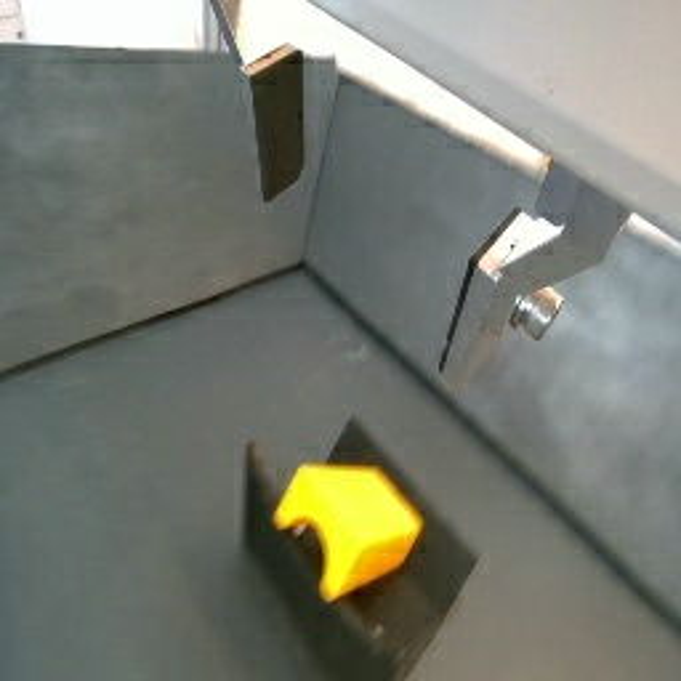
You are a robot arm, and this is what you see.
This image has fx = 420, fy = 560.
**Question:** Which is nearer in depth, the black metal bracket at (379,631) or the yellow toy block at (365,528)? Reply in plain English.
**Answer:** Checking the black metal bracket at (379,631) against the yellow toy block at (365,528), the one with less depth is the yellow toy block.

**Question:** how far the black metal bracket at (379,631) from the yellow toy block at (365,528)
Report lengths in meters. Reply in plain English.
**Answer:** In the real scene, the black metal bracket at (379,631) and the yellow toy block at (365,528) are separated by 0.08 m, point to point.

